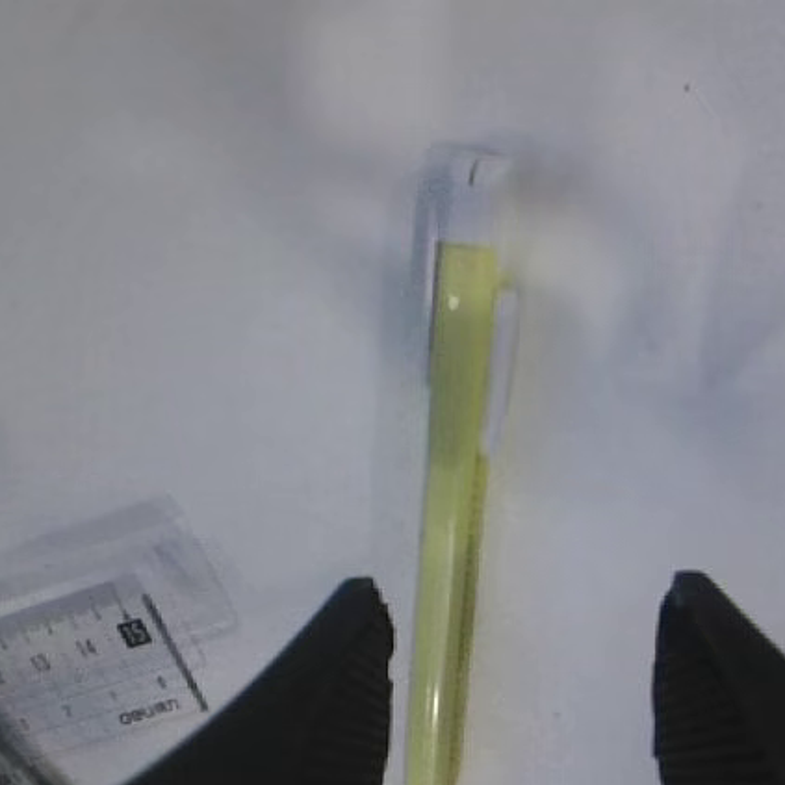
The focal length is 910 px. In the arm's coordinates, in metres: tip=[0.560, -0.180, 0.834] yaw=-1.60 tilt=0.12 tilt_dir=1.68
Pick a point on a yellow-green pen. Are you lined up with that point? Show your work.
Yellow-green pen: pixel (472, 297)
Going straight down, the gripper lands at: (537, 458)
Error right in the picture ~ -0.009 m
Error up in the picture ~ 0.032 m
Picture right, in the arm's axes = (cos(yaw), sin(yaw)) = (cos(-1.60), sin(-1.60)) = (-0.029, -1.000)
Picture up, in the arm's axes = (-sin(yaw), cos(yaw)) = (1.000, -0.029)
Move = error right * picture right + error up * picture up = -0.009 * (-0.029, -1.000) + 0.032 * (1.000, -0.029) = (0.032, 0.008) m
Target = tip + move = (0.560, -0.180) + (0.032, 0.008) = (0.592, -0.172) m
Length of the move = sqrt(0.032**2 + 0.008**2) = 0.033 m
Lined up (within 0.02 m)? 0.033 >= 0.02, so no
